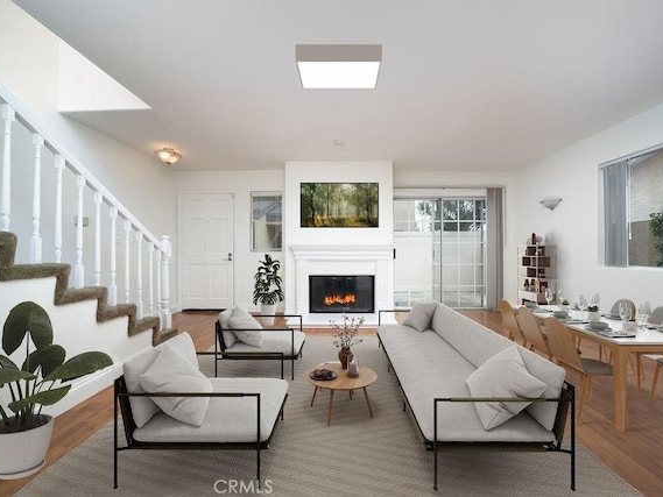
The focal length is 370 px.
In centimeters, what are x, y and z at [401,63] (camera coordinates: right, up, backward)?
(59, 155, -308)

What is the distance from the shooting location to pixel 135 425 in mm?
2032

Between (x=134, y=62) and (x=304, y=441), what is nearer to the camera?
(x=304, y=441)

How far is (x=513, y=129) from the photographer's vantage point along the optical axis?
15.7 feet

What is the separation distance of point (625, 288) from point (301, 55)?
4.75m

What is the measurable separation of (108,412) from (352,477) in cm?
207

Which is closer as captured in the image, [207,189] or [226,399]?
[226,399]

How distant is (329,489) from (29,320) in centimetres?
183

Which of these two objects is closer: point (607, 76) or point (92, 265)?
point (607, 76)

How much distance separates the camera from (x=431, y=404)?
2.15m

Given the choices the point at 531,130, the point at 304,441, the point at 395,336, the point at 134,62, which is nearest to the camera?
the point at 304,441

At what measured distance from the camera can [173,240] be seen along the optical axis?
23.9 ft

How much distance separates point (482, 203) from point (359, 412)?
5892 millimetres

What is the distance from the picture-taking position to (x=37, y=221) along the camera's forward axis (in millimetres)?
2826

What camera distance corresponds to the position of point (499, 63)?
3.06 metres

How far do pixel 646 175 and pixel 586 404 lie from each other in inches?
124

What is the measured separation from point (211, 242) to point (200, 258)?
390 mm

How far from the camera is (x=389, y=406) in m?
2.95

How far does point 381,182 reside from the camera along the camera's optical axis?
6.47m

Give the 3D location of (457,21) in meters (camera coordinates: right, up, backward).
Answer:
(0.86, 1.56, -2.52)

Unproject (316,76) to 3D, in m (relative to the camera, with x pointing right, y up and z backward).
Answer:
(-0.13, 1.55, -3.33)

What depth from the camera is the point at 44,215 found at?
442cm

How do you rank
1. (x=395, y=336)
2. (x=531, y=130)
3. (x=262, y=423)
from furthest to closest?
1. (x=531, y=130)
2. (x=395, y=336)
3. (x=262, y=423)
